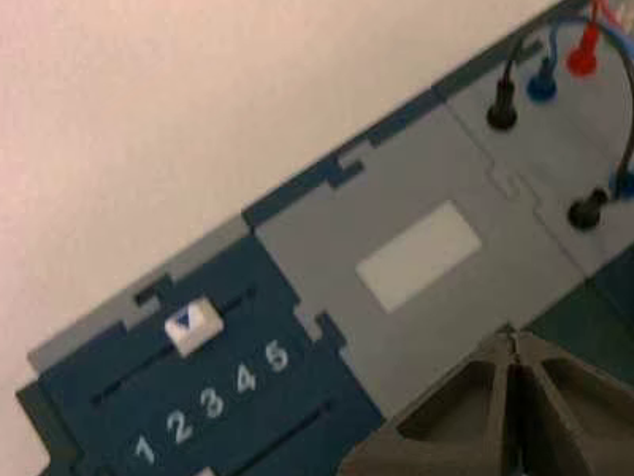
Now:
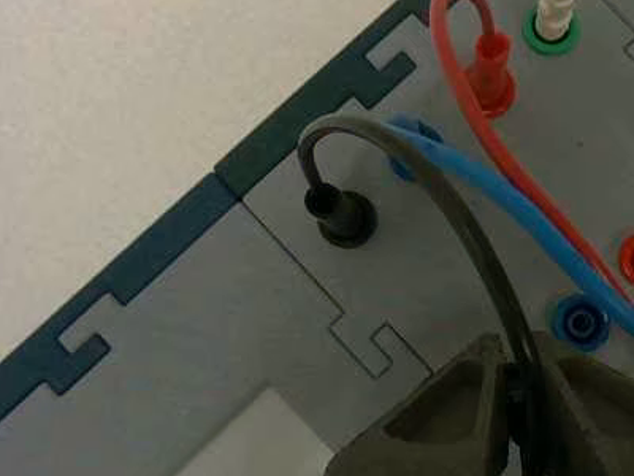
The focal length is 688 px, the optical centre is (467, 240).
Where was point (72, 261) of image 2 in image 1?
[288, 172]
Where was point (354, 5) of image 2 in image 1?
[485, 41]
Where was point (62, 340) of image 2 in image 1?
[340, 162]
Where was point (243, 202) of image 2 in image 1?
[446, 102]
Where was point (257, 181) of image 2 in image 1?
[455, 93]
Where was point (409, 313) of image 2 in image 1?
[530, 170]
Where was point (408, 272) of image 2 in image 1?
[531, 149]
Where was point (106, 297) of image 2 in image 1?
[367, 142]
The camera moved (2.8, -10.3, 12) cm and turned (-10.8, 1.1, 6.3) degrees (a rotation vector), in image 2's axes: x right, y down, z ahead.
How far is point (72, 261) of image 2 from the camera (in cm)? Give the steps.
Match in image 1: (288, 172)
Lens distortion: small
Corrected for the turn = (288, 172) rotated by (10.8, -1.1, -6.3) degrees = (253, 59)
Shift in y = 59 − 261 = -202 px
Pixels from centre = 59 − 240 = -181 px
Depth = (focal length × move down − pixels from centre × move ahead) ÷ shift = (688 × (-10.3) − (-181) × 12) ÷ (-202) = (-7086.4 − (-2172)) ÷ (-202) = -4914.4 ÷ (-202) = 24.3 cm
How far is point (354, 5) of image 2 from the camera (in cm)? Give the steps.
Match in image 1: (485, 41)
Lens distortion: small
Corrected for the turn = (485, 41) rotated by (10.8, -1.1, -6.3) degrees = (441, -109)
Shift in y = -109 − 5 = -114 px
Pixels from centre = -109 − 240 = -349 px
Depth = (focal length × move down − pixels from centre × move ahead) ÷ shift = (688 × (-10.3) − (-349) × 12) ÷ (-114) = (-7086.4 − (-4188)) ÷ (-114) = -2898.4 ÷ (-114) = 25.4 cm
